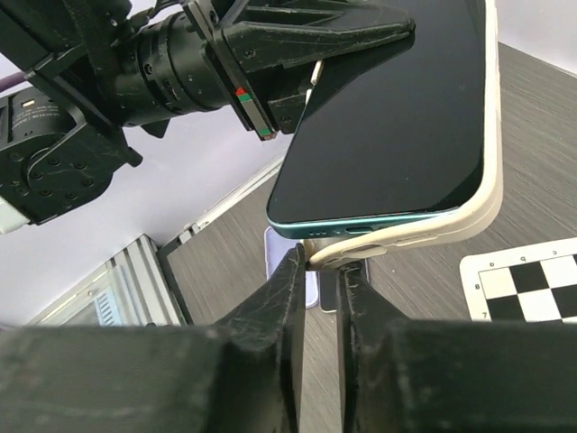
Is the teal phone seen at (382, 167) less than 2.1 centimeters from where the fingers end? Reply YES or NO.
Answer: NO
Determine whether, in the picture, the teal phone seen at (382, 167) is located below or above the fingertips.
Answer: above
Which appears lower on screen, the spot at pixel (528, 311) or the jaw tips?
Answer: the spot at pixel (528, 311)
